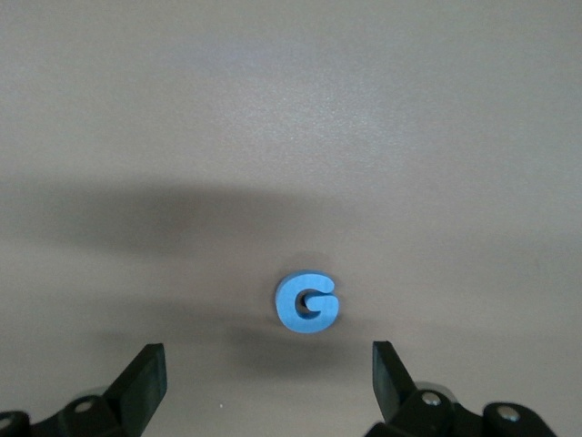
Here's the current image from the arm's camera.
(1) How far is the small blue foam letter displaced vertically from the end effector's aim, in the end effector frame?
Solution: 2.7 centimeters up.
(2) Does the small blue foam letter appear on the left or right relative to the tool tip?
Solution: Right.
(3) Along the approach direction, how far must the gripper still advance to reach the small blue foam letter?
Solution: 1.3 centimeters.
